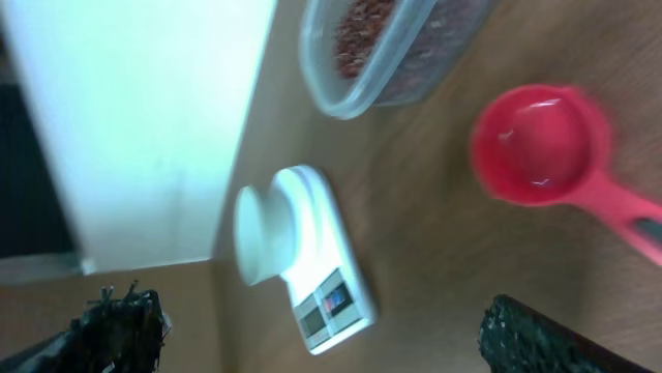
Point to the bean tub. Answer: (356, 88)
